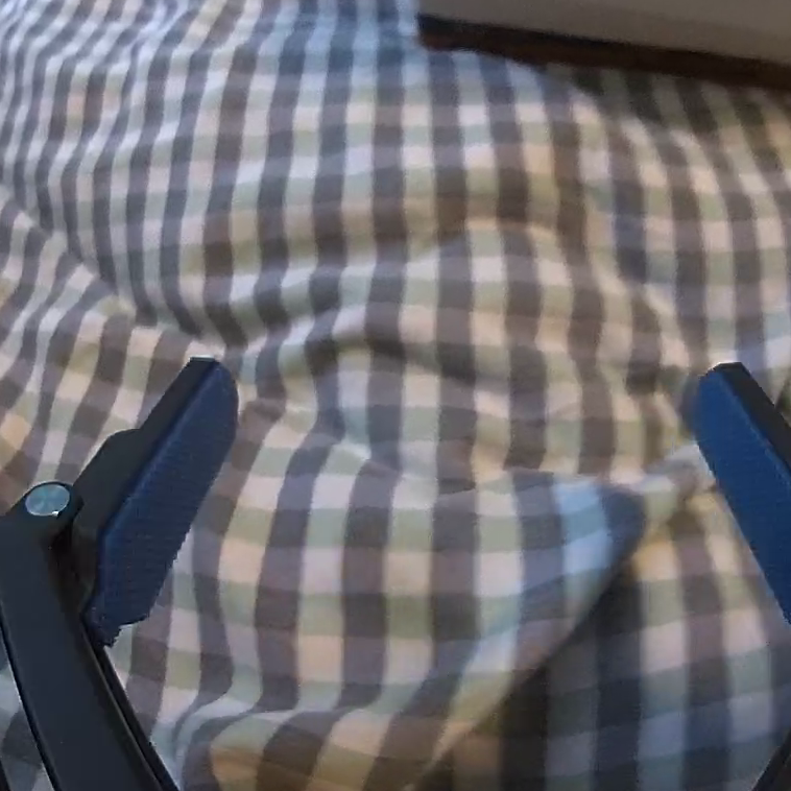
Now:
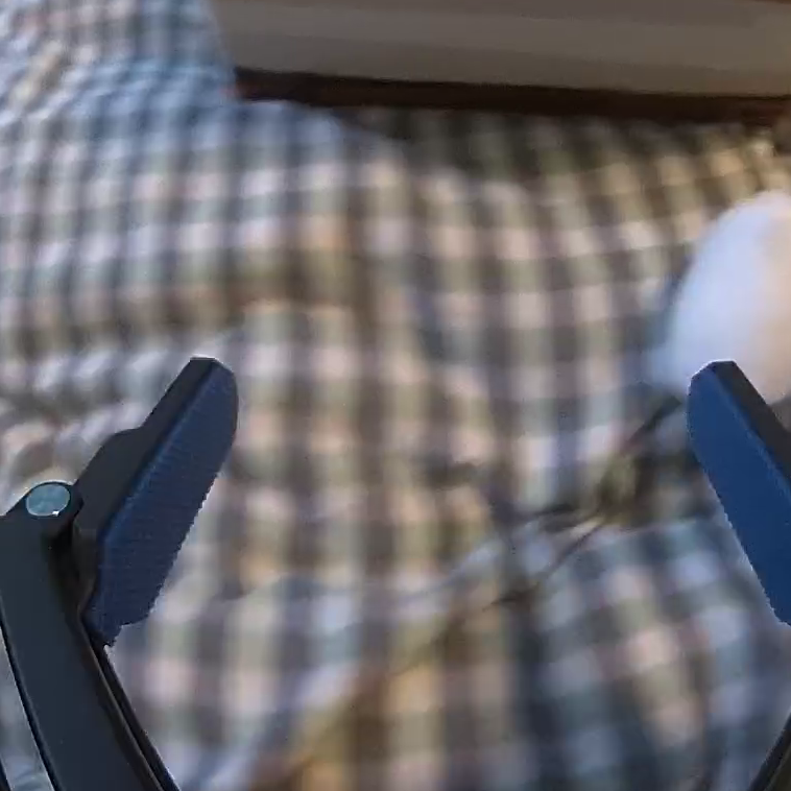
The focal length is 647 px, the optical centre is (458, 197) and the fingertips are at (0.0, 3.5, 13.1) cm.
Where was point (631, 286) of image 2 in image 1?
out of view
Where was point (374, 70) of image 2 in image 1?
[563, 28]
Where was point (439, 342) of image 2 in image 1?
[640, 261]
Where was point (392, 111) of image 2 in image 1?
[575, 67]
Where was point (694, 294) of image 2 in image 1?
out of view
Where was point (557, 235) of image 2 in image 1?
[733, 176]
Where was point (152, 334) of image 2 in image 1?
[360, 247]
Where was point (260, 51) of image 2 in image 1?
[459, 2]
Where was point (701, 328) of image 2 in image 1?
out of view
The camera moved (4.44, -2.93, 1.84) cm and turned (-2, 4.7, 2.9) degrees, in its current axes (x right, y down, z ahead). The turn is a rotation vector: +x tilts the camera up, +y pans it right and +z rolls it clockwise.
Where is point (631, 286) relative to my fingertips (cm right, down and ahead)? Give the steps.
Same point in image 1: out of view, so can't triangulate
Depth ≈ 17.8 cm
Right of the camera = (x − centre x) × depth / focal length = (631 − 458) × 17.8 / 647 = 4.8 cm
Down from the camera = (y − centre y) × depth / focal length = (286 − 197) × 17.8 / 647 = 2.4 cm
From the fingertips = (right, down, depth) − fingertips = (4.8, 2.4, 17.8) − (0.0, 3.5, 13.1) = (4.8, -1.1, 4.7) cm
Between the fingers? no
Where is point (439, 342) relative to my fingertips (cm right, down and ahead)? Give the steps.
Same point in image 1: (640, 261)
Lens distortion: small
Without the rotation = (640, 261) rotated by (2, -4.7, -2.9) degrees = (586, 229)
Disparity in x = 586 − 439 = 147 px
Pixels from centre = 586 − 458 = 128 px
Depth = (focal length × move right − pixels from centre × move ahead) / disparity = (647 × 4.44 − 128 × 1.84) / 147 = (2872.68 − 235.52) / 147 = 2637.16 / 147 = 17.9 cm
Right of the camera = (x − centre x) × depth / focal length = (439 − 458) × 17.9 / 647 = -0.5 cm
Down from the camera = (y − centre y) × depth / focal length = (342 − 197) × 17.9 / 647 = 4.0 cm
From the fingertips = (right, down, depth) − fingertips = (-0.5, 4.0, 17.9) − (0.0, 3.5, 13.1) = (-0.5, 0.5, 4.8) cm
Between the fingers? no
